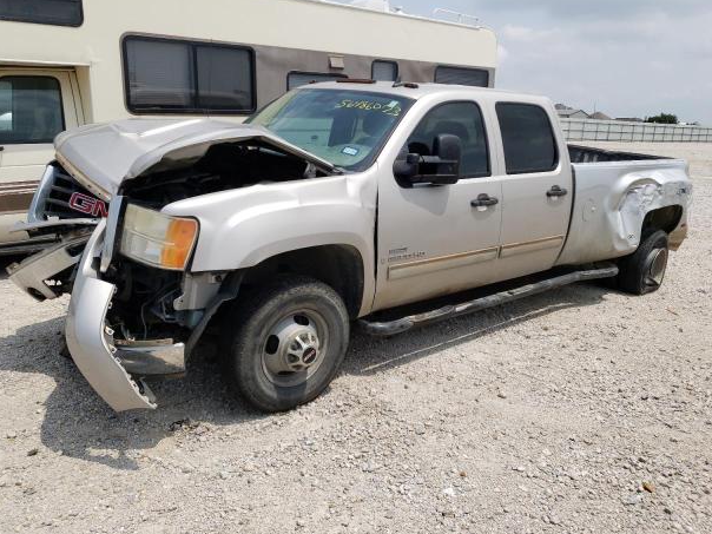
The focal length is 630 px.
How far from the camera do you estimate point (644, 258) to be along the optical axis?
6363 mm

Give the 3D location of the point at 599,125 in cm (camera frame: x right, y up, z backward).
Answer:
(1392, 809, -3608)

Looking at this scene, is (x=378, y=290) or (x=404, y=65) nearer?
(x=378, y=290)

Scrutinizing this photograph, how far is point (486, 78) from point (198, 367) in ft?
23.6

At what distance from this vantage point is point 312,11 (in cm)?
757

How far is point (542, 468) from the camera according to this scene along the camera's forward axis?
3387mm

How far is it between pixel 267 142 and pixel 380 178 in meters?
0.81

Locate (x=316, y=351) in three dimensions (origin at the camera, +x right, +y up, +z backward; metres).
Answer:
(-0.24, -0.51, -3.75)

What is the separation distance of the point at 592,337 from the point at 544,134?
1.74 metres

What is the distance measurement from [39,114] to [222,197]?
3942 mm

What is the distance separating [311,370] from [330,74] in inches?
201

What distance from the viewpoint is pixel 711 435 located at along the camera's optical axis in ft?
12.5

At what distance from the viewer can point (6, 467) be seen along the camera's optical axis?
3123 millimetres

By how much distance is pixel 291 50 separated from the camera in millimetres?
7462

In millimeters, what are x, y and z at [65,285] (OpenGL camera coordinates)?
(-1864, -121, -4032)

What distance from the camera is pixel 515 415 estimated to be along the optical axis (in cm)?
393

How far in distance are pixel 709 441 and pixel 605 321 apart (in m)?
2.02

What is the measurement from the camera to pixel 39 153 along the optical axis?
6.10m

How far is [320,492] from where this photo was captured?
3098 mm

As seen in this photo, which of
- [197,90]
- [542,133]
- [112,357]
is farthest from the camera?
[197,90]

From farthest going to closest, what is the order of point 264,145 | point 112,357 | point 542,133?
point 542,133, point 264,145, point 112,357

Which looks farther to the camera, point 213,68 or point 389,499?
point 213,68
